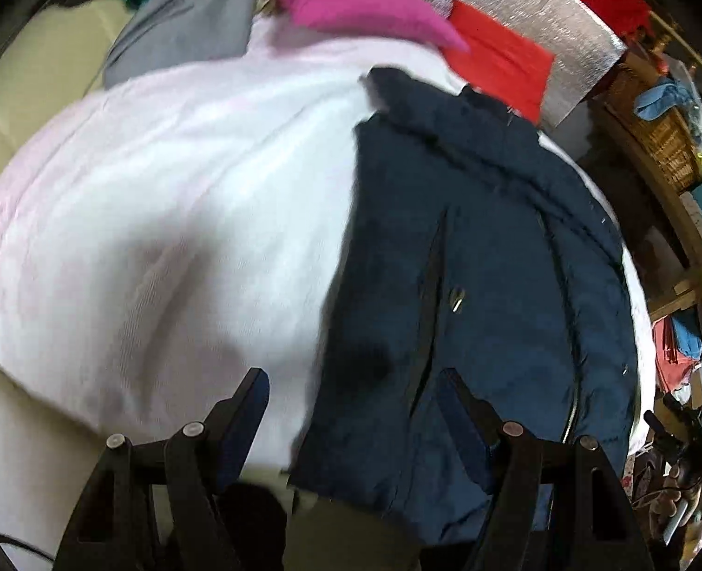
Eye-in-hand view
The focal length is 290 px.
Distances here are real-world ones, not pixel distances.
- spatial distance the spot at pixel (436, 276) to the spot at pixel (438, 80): 54 centimeters
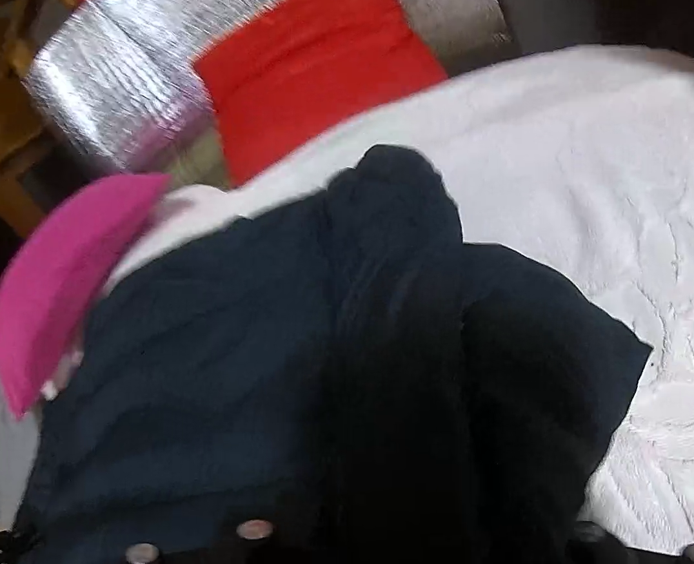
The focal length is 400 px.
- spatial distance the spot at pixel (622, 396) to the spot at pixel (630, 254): 8 centimeters
